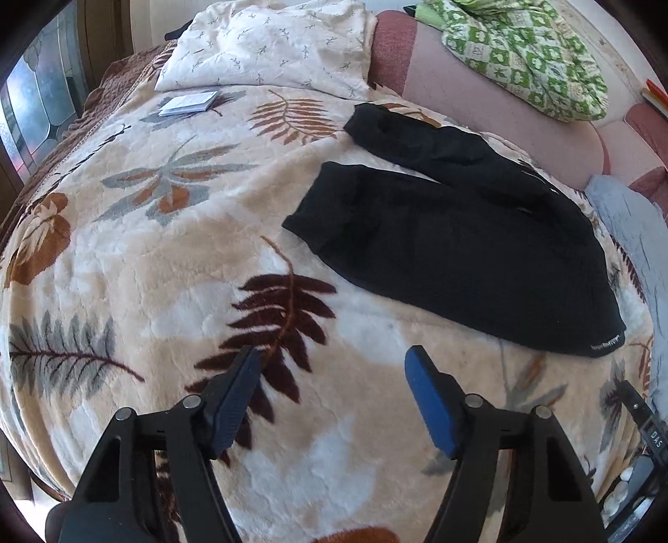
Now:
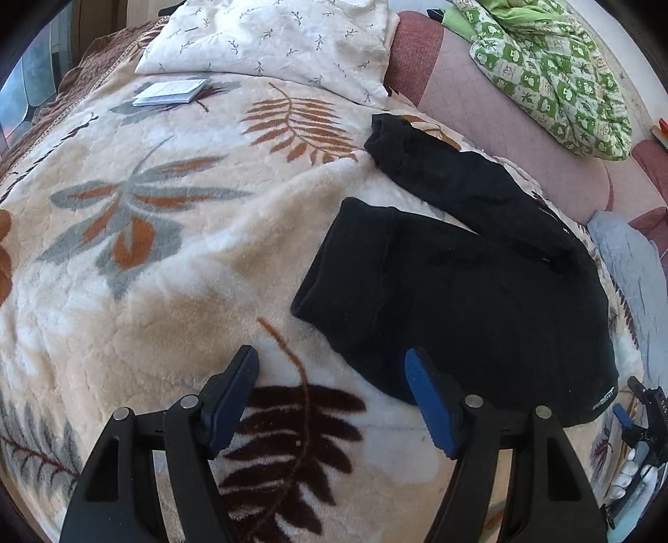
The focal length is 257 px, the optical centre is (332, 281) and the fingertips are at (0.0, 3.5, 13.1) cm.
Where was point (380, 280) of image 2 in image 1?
[348, 209]
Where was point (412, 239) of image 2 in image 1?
[378, 185]
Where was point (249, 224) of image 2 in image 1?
[254, 180]
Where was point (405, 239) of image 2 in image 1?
[372, 185]
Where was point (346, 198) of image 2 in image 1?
[325, 162]
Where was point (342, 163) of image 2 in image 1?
[324, 140]
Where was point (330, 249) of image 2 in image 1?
[311, 192]
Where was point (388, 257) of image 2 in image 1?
[356, 196]
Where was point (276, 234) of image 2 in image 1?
[273, 186]
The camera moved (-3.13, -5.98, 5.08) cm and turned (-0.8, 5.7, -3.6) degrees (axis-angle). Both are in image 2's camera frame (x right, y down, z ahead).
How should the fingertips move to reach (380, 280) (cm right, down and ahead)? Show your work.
Same point in image 1: (348, 209)
Lens distortion: small
Without the rotation = (348, 209) rotated by (0.8, -5.7, 3.6) degrees = (327, 206)
Disparity in y = 206 - 280 = -74 px
Pixels from centre = 206 - 281 = -75 px
Depth = (focal length * move down - pixels from centre * move ahead) / disparity = (257 * (-5.98) - (-75) * 5.08) / (-74) = (-1536.86 - (-381)) / (-74) = -1155.86 / (-74) = 15.6 cm
Right of the camera = (x - centre x) * depth / focal length = (380 - 332) * 15.6 / 257 = 2.9 cm
Down from the camera = (y - centre y) * depth / focal length = (280 - 281) * 15.6 / 257 = -0.1 cm
From the fingertips = (right, down, depth) - fingertips = (2.9, -0.1, 15.6) - (0.0, 3.5, 13.1) = (2.9, -3.6, 2.5) cm
Between the fingers? no
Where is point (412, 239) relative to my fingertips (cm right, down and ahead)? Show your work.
Same point in image 1: (378, 185)
Lens distortion: too large to triangulate
Estimated depth ~ 17.4 cm
Right of the camera ~ 5.6 cm
Down from the camera ~ -3.0 cm
From the fingertips = (right, down, depth) - fingertips = (5.6, -3.0, 17.4) - (0.0, 3.5, 13.1) = (5.6, -6.5, 4.3) cm
Between the fingers? no
